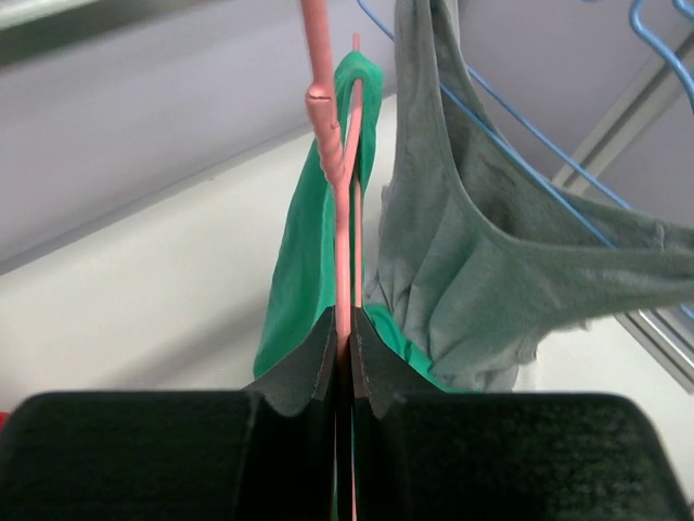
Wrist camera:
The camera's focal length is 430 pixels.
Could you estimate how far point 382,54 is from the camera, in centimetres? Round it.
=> ~69 cm.
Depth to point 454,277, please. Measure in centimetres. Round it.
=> ~43 cm.
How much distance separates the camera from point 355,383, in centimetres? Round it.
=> ~8 cm.
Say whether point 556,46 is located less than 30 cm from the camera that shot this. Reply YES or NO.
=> NO.
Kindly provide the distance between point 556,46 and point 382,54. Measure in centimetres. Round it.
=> ~26 cm.
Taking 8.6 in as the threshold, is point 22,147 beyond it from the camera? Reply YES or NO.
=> YES.
